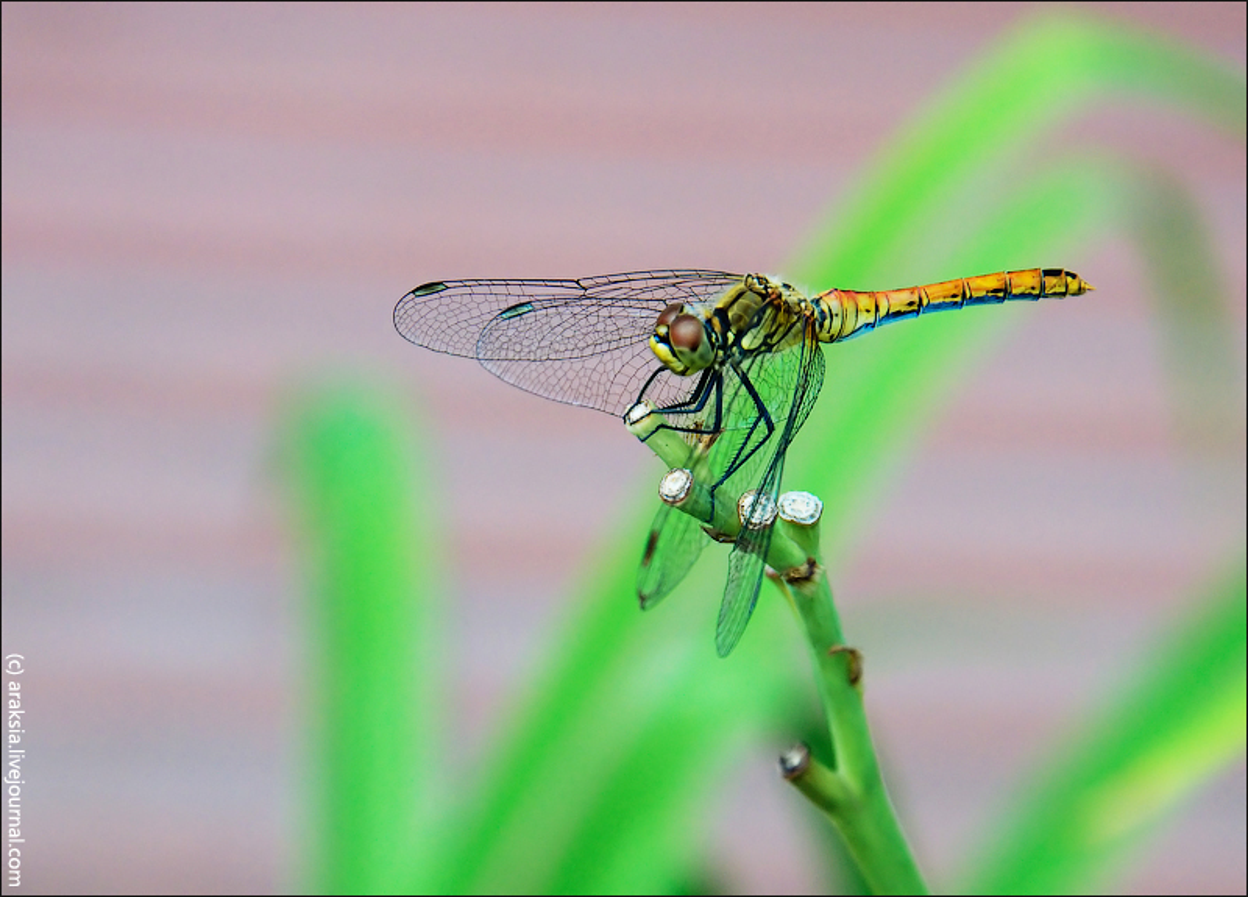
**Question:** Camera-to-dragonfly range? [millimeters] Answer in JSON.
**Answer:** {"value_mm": 114}

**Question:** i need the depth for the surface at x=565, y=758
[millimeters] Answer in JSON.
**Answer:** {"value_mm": 109}

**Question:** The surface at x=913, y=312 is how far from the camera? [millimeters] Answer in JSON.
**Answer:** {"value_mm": 121}

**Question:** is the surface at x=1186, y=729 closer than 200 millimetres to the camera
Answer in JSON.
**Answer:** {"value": true}

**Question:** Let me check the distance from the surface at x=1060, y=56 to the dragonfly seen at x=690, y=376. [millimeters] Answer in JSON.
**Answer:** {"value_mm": 39}

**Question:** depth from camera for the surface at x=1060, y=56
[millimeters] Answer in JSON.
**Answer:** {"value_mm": 122}

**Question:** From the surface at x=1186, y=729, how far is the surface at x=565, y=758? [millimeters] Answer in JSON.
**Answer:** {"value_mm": 42}

